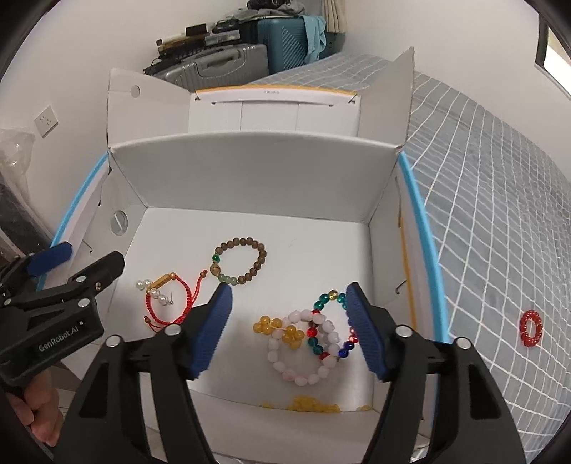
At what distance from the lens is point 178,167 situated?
21.9 centimetres

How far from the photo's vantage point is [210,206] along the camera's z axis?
0.277 metres

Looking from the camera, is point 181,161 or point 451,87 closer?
point 181,161

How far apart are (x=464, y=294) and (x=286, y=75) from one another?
865mm

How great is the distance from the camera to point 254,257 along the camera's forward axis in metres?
0.245

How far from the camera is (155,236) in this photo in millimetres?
262

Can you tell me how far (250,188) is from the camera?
0.793ft

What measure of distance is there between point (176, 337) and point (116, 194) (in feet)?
0.851

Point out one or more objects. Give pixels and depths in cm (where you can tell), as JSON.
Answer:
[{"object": "red bead ring", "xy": [530, 327]}, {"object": "grey checked bed cover", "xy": [499, 214]}, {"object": "white bead bracelet", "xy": [303, 353]}, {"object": "pearl earrings", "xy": [157, 294], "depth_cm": 21.6}, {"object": "multicolour bead bracelet", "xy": [331, 321]}, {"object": "brown bead bracelet", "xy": [241, 261]}]

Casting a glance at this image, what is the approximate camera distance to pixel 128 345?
0.061m

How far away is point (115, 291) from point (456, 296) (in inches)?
17.58

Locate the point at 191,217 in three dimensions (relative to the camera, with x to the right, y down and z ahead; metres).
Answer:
(-0.136, -0.020, 0.278)

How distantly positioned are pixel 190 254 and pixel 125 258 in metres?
0.111

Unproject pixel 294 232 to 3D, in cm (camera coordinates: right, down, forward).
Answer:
(0.5, 0.0, 26.5)

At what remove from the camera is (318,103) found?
0.364 metres

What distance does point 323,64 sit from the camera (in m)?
0.759

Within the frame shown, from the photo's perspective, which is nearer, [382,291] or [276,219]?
[382,291]

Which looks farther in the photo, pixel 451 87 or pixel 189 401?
pixel 451 87
